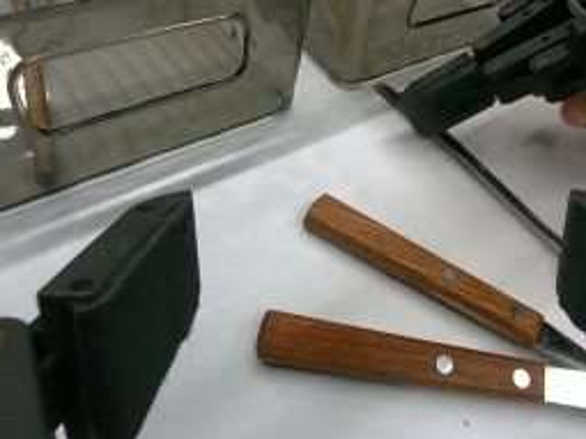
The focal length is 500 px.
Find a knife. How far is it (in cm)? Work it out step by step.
Location: (334, 221)
Endpoints: (452, 307), (470, 274)
Size in pixels = sqrt((470 - 452)^2 + (307 - 274)^2) = 38 px
Real size: about 1.4 cm
Distance from the camera = focal length * real size / size in pixels = 500 * 1.4 / 38 = 18.4 cm
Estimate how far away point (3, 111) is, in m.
0.154
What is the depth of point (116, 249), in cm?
7.3
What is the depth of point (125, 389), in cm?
6.8
